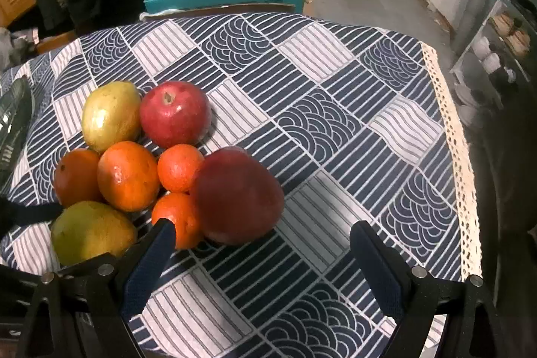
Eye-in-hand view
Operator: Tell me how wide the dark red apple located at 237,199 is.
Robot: The physical width of the dark red apple located at 237,199 comes out to 59 millimetres.
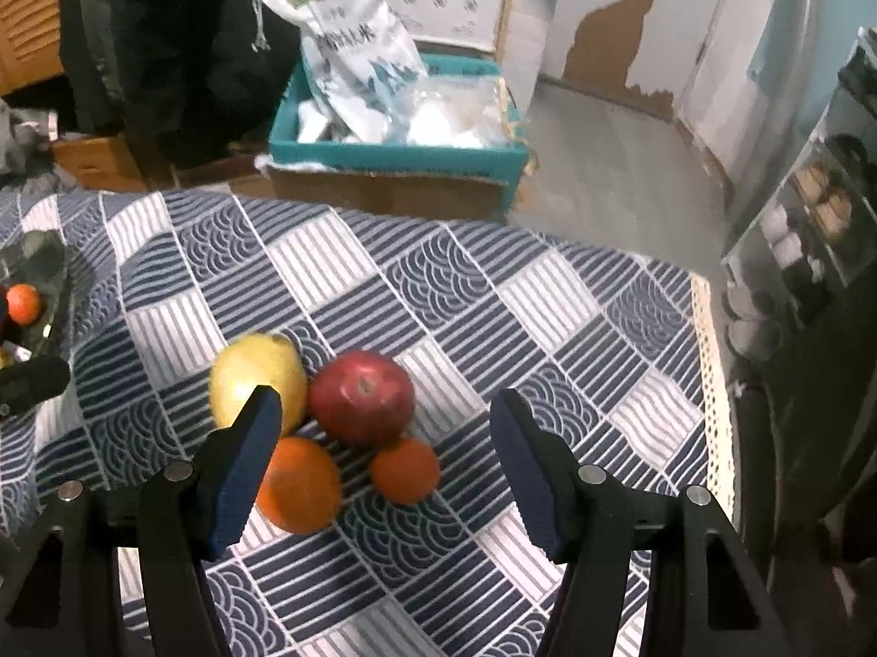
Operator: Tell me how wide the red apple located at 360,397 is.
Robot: The physical width of the red apple located at 360,397 comes out to 67 millimetres.
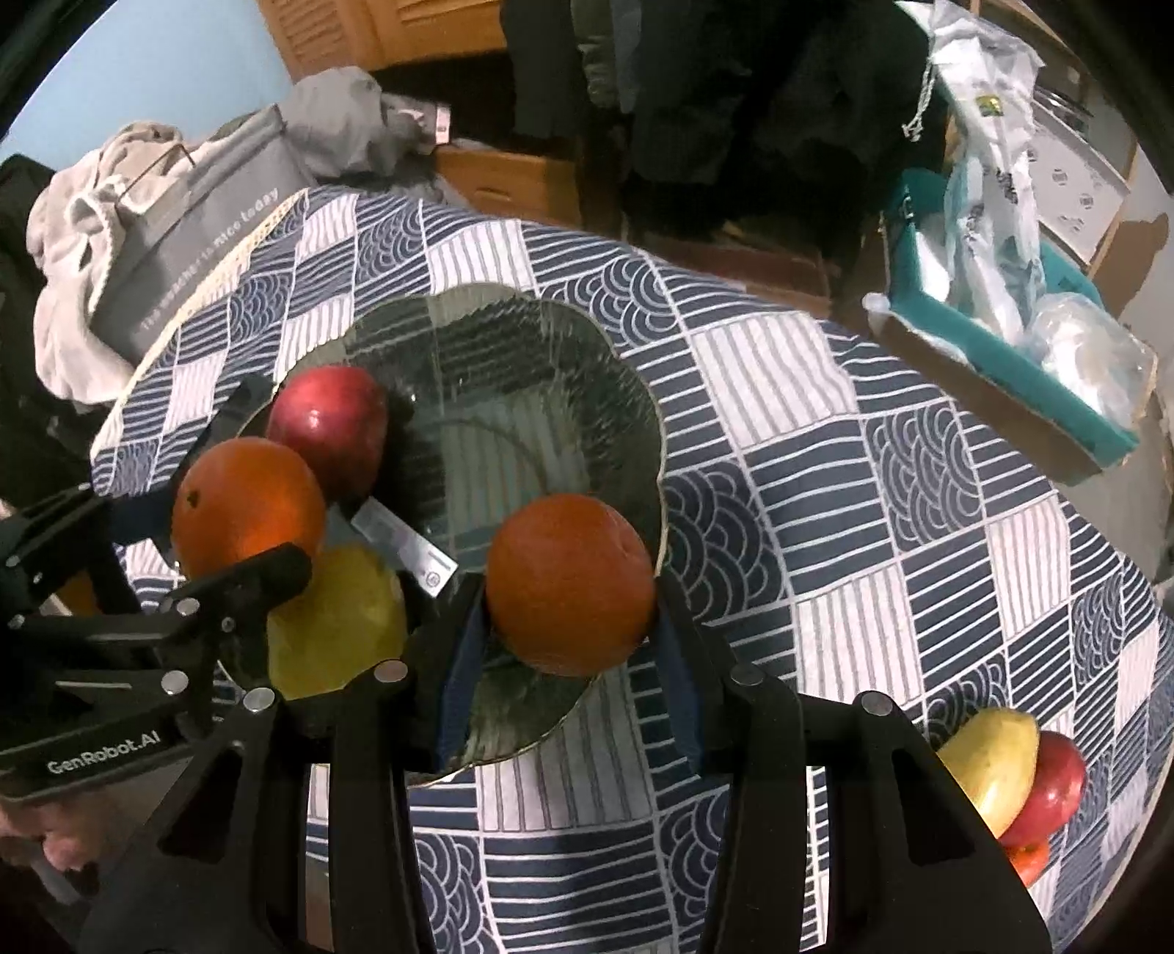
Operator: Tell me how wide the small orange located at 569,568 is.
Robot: The physical width of the small orange located at 569,568 comes out to 40 millimetres.
